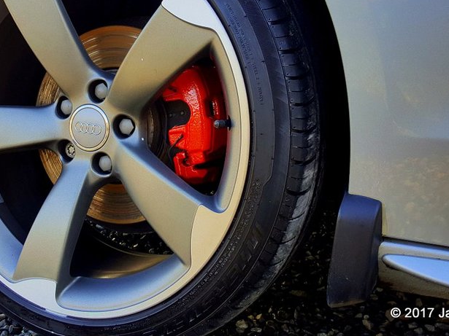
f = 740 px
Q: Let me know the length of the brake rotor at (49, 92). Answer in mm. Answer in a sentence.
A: Measured end to end, the brake rotor at (49, 92) is approximately 316 mm.
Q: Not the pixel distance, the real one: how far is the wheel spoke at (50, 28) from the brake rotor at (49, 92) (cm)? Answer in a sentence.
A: A string stretched from the wheel spoke at (50, 28) to the brake rotor at (49, 92) would measure 22.5 cm.
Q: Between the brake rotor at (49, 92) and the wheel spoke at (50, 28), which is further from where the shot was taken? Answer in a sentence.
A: Of the wheel spoke at (50, 28) and the brake rotor at (49, 92), the one sitting further away is the brake rotor.
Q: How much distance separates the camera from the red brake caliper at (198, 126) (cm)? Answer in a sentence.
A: The range from the camera to the red brake caliper at (198, 126) is 105.9 cm.
